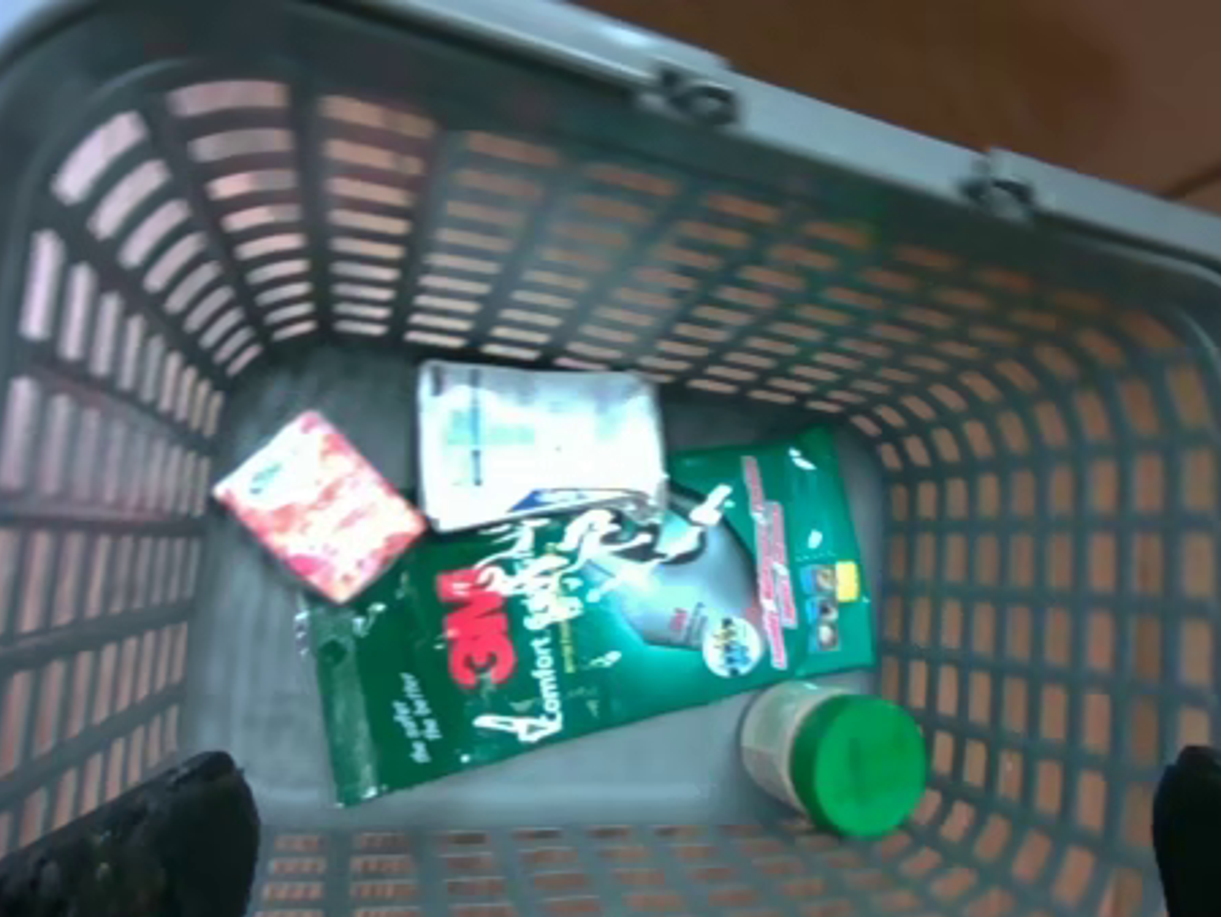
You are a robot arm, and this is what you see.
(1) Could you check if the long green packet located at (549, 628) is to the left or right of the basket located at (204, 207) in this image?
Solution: right
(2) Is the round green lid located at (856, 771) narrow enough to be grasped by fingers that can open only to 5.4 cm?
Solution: no
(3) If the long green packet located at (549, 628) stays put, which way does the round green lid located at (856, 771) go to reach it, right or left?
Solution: left
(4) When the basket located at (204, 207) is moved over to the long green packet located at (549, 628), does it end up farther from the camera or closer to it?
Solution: farther
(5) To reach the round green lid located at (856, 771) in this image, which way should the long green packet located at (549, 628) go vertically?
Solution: down
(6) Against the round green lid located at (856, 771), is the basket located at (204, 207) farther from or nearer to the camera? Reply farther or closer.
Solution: closer
